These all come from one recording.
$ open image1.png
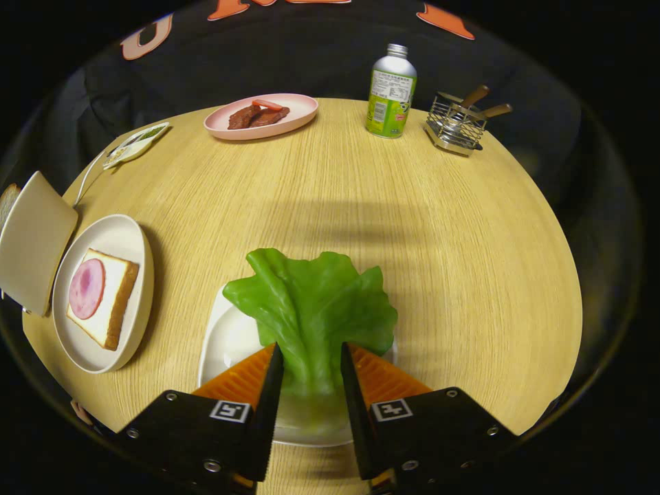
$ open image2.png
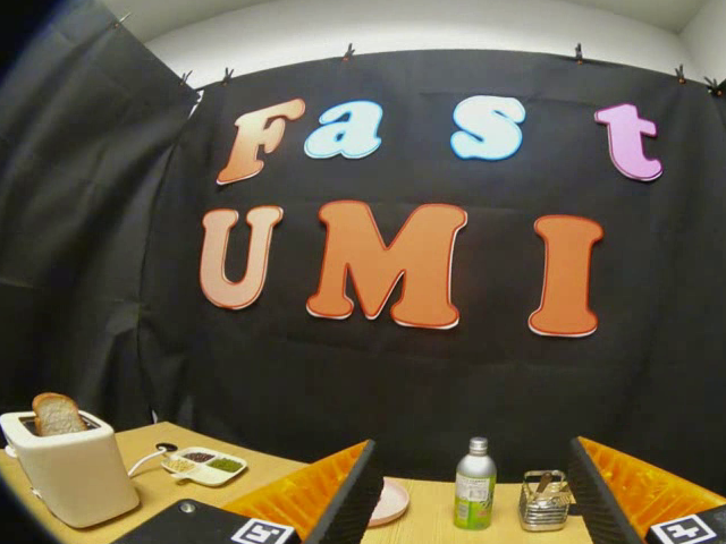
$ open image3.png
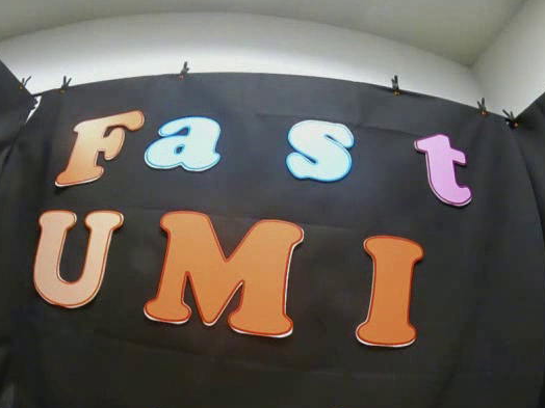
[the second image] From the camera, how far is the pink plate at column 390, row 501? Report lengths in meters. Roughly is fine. 0.52 m.
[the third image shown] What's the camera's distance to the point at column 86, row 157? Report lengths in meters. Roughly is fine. Roughly 1.06 m from the viewpoint.
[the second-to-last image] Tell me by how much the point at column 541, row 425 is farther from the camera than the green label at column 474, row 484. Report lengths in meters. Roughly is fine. Something like 0.25 m.
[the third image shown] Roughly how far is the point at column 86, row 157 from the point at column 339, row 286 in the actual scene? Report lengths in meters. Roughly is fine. They're about 0.95 m apart.
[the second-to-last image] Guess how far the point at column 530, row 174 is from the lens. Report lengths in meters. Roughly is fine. Close to 0.85 m.
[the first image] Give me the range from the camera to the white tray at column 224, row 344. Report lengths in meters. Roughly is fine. It's 0.14 m away.
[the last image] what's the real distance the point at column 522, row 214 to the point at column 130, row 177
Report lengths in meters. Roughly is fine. About 1.28 m, straight-line.
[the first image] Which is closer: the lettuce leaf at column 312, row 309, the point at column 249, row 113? The lettuce leaf at column 312, row 309 is the nearer one.
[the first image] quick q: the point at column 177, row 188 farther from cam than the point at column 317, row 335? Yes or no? Yes
